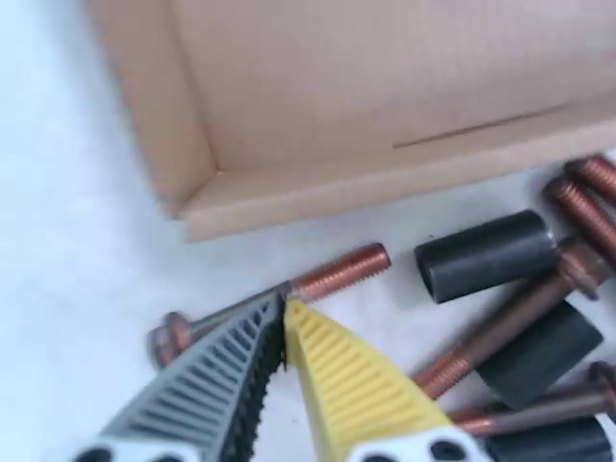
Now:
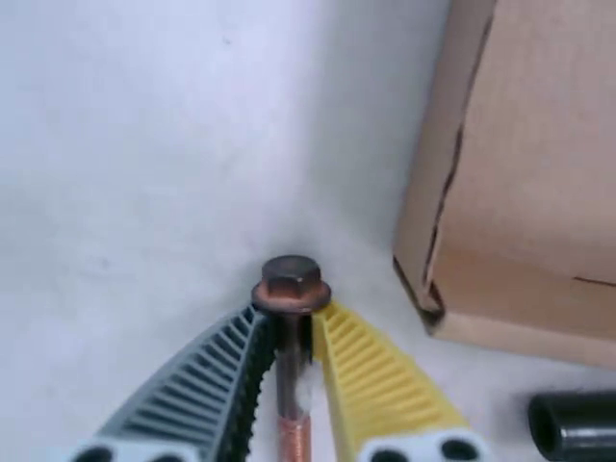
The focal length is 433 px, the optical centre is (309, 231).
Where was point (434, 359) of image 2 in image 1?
[310, 246]
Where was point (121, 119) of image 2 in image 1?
out of view
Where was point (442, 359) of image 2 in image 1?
[317, 243]
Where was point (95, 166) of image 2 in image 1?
out of view
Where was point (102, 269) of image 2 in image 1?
out of view
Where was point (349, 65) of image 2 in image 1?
out of view
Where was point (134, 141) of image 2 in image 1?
out of view
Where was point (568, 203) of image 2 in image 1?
[371, 49]
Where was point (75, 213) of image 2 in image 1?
out of view
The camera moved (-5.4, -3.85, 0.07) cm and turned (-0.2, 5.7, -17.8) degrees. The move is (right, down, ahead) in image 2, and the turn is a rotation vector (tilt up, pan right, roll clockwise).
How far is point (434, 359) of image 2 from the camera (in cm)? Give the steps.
In image 1: (310, 246)
Lens distortion: small
Without the rotation = (310, 246) rotated by (0.2, -5.7, 17.8) degrees = (263, 238)
Disparity in x = 263 - 434 = -171 px
Pixels from centre = 263 - 309 = -46 px
Depth = (focal length * move right - pixels from centre * move ahead) / disparity = (433 * (-5.4) - (-46) * 0.07) / (-171) = (-2338.2 - (-3.22)) / (-171) = -2334.98 / (-171) = 13.7 cm
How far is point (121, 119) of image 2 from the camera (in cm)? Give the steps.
In image 1: out of view, so can't triangulate
Depth ≈ 11.7 cm
